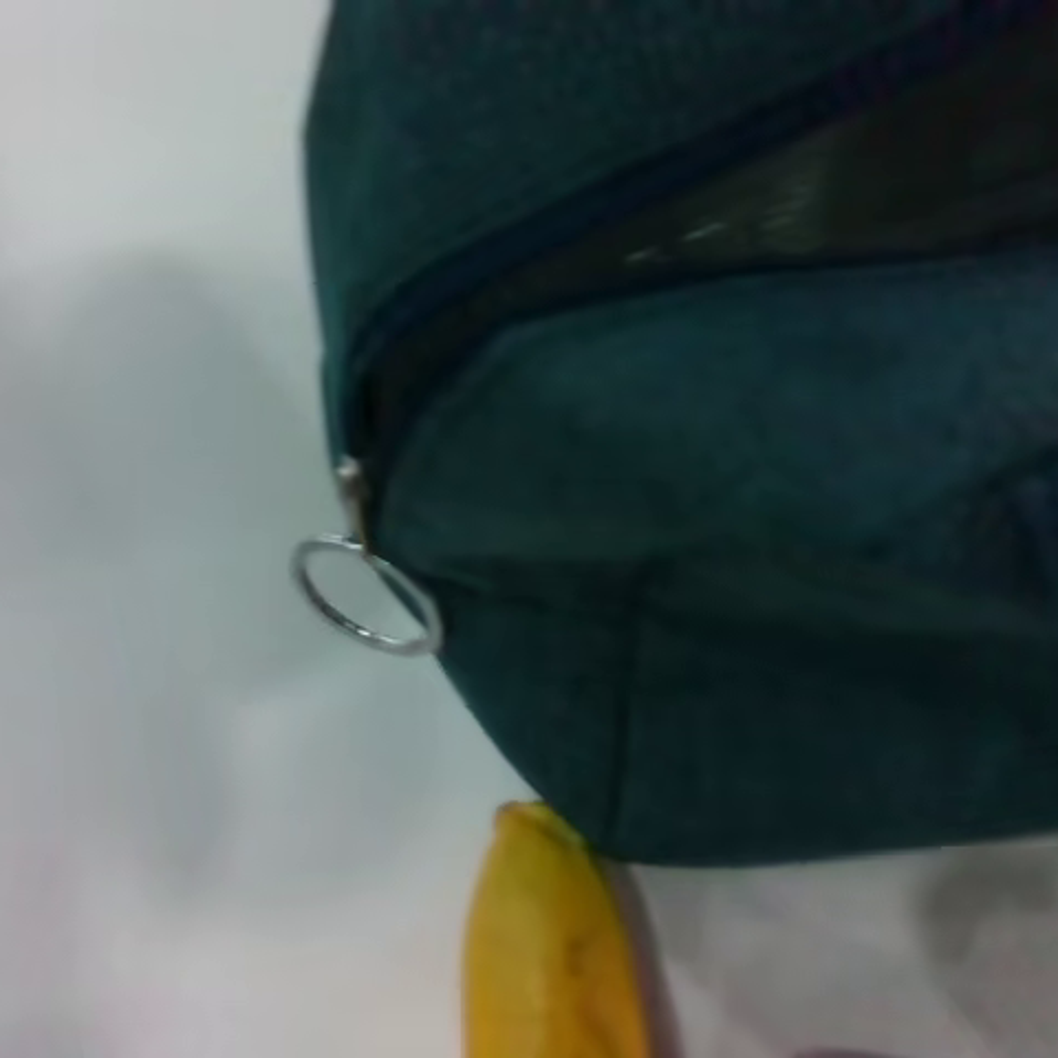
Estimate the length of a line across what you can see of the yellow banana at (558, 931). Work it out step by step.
True span ≈ 3.2 cm
Edges: (468, 931), (624, 931)
Apparent span = 624 − 468 = 156 px
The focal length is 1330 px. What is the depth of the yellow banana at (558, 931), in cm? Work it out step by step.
Distance = focal length × true span / apparent span = 1330 × 3.2 / 156 = 27.3 cm
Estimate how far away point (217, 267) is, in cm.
36.9
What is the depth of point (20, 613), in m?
0.322
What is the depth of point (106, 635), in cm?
32.0
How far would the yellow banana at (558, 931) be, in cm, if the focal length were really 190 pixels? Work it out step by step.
Distance = focal length × true span / apparent span = 190 × 3.2 / 156 = 3.9 cm
